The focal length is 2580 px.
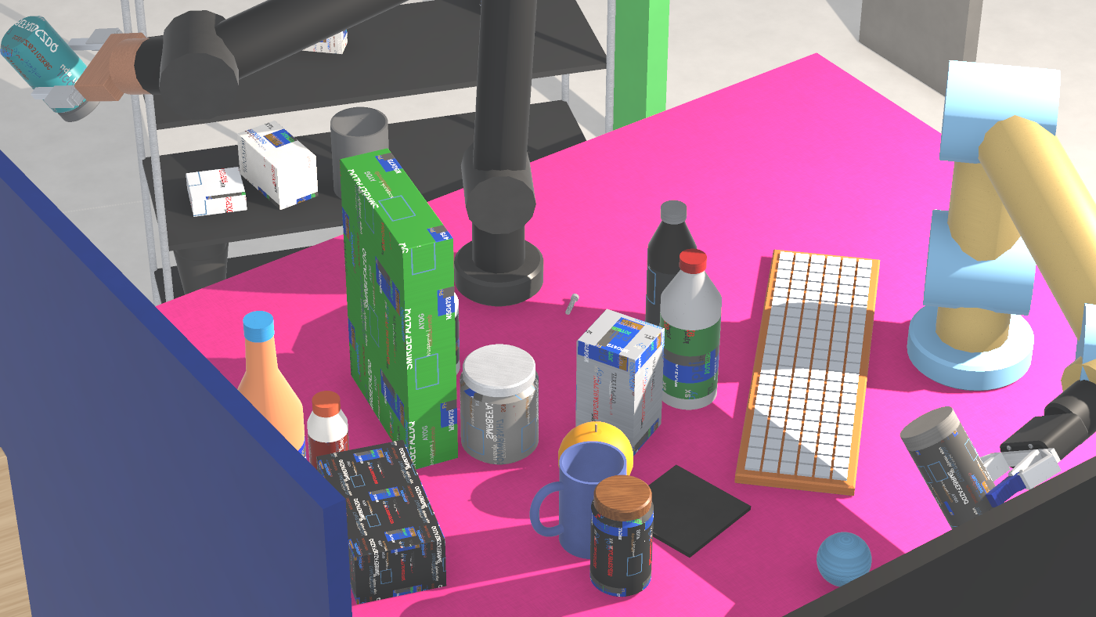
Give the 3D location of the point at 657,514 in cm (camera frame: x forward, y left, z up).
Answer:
(276.1, -11.8, -22.1)

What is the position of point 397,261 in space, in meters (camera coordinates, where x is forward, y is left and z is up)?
(2.678, 0.157, 0.049)

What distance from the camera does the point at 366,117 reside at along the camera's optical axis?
3.755 m

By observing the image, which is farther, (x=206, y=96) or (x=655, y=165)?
(x=655, y=165)

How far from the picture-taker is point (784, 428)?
2.866 metres

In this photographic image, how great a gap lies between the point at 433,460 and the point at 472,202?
33.2 centimetres

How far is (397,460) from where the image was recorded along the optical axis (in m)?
2.738

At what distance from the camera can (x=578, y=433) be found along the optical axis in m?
2.767

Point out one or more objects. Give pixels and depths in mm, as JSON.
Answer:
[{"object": "jar", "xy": [499, 404], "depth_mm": 2779}]

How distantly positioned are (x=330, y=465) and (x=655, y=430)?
38.3 centimetres

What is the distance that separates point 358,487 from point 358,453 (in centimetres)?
5.5

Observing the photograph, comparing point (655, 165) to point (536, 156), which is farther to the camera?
point (536, 156)

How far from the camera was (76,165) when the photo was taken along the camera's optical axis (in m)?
4.586

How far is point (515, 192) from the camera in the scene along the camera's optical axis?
9.792ft

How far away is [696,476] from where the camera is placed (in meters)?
2.813

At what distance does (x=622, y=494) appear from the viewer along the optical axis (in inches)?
102.87

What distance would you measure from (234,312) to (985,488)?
100.7 centimetres

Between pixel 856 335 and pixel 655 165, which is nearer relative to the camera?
pixel 856 335
